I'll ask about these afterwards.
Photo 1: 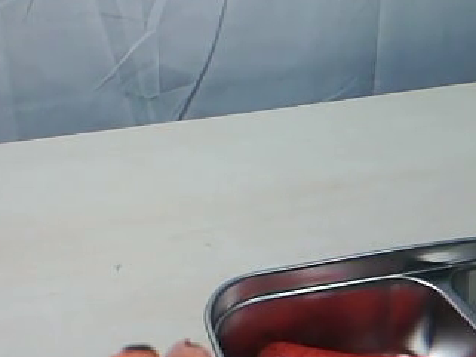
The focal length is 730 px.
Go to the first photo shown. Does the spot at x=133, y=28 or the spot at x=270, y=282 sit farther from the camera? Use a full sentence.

Comparing how far the spot at x=133, y=28 and the spot at x=270, y=282 are from the camera, the farther is the spot at x=133, y=28.

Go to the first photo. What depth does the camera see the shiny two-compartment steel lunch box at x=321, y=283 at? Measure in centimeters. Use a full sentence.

The camera sees the shiny two-compartment steel lunch box at x=321, y=283 at a depth of 38 centimetres.

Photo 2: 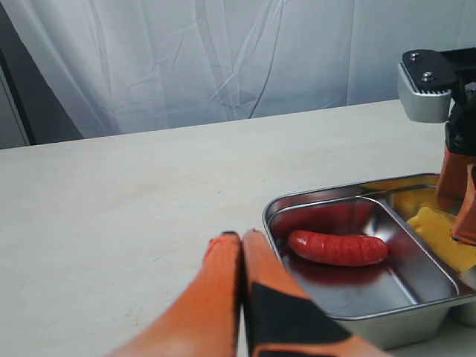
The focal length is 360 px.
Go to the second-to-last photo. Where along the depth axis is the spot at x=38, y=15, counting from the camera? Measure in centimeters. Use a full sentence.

Seen from the camera, the spot at x=38, y=15 lies at a depth of 70 centimetres.

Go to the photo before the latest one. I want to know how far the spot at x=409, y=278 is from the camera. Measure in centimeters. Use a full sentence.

The camera sees the spot at x=409, y=278 at a depth of 39 centimetres.

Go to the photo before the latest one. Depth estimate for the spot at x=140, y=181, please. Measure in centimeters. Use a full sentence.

Measured from the camera, the spot at x=140, y=181 is 59 centimetres away.

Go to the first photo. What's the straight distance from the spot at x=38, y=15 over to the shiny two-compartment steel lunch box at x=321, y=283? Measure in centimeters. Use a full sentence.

In the real scene, the spot at x=38, y=15 and the shiny two-compartment steel lunch box at x=321, y=283 are separated by 45 centimetres, point to point.

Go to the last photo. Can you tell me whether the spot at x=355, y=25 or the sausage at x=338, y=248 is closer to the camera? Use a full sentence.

When the spot at x=355, y=25 and the sausage at x=338, y=248 are compared by distance to the camera, the closer is the sausage at x=338, y=248.

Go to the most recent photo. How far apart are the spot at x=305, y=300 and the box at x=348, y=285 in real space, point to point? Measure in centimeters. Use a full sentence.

A string stretched from the spot at x=305, y=300 to the box at x=348, y=285 would measure 29 centimetres.

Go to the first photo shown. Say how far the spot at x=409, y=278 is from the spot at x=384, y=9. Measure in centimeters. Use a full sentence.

distance from the spot at x=409, y=278 to the spot at x=384, y=9 is roughly 47 centimetres

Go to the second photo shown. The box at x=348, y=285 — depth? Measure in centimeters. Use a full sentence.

By my estimate, the box at x=348, y=285 is 34 centimetres from the camera.

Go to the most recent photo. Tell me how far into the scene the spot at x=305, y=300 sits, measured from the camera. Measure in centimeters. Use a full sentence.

The camera is separated from the spot at x=305, y=300 by 8 centimetres.

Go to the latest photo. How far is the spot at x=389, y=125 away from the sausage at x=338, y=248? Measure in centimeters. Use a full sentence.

The distance of the spot at x=389, y=125 from the sausage at x=338, y=248 is about 37 centimetres.

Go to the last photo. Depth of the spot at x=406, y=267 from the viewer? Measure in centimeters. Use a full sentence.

In camera coordinates, the spot at x=406, y=267 has a depth of 33 centimetres.

